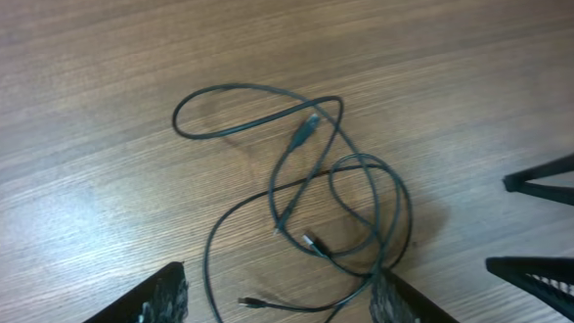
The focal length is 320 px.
(1) The spot at pixel column 380, row 227 to the spot at pixel column 490, row 45, how far?
[A] 11.0 inches
[B] 5.9 inches
Solution: A
(2) Give the depth of the spot at pixel column 469, row 216 relative to the camera.
[A] 29.5 inches
[B] 14.4 inches
Solution: B
(3) How far does the spot at pixel column 5, row 216 lie from the point of view of this shot?
[A] 20.3 inches
[B] 12.0 inches
Solution: B
(4) Depth to the spot at pixel column 380, row 227, please.
[A] 8.9 inches
[B] 3.8 inches
[C] 5.8 inches
[D] 13.7 inches
Solution: D
(5) How far are the spot at pixel column 186, row 145 and the spot at pixel column 469, row 216 from each other?
[A] 6.8 inches
[B] 1.8 inches
[C] 3.5 inches
[D] 13.0 inches
Solution: D
(6) Looking at this photo, what's the depth of the spot at pixel column 490, row 45?
[A] 5.7 inches
[B] 8.1 inches
[C] 16.1 inches
[D] 11.4 inches
Solution: C
(7) Not the pixel distance, the real one: how far is the spot at pixel column 230, row 31 from the spot at pixel column 5, row 216?
[A] 25.9 inches
[B] 11.8 inches
Solution: B
(8) Find the distance between the spot at pixel column 186, row 145 and the camera.
[A] 9.4 inches
[B] 13.3 inches
Solution: B
